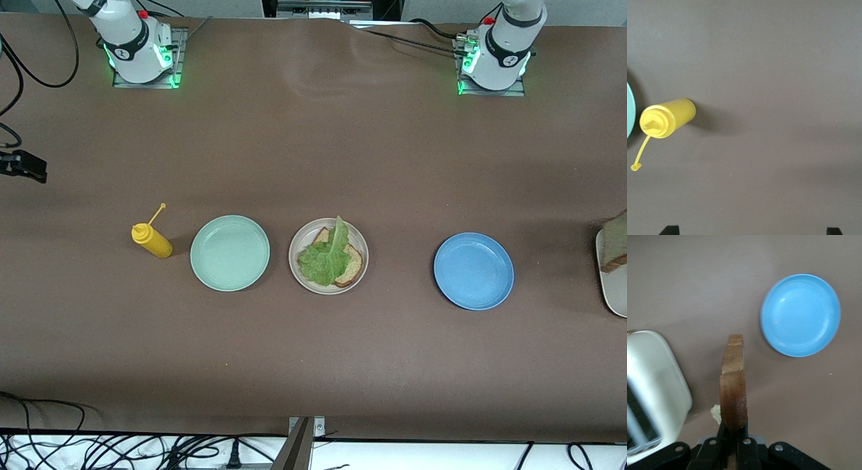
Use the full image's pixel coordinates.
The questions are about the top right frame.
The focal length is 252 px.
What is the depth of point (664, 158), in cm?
50.5
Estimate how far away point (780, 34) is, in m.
0.456
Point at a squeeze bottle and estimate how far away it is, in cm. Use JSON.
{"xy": [668, 116], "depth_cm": 35.0}
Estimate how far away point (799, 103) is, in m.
0.490
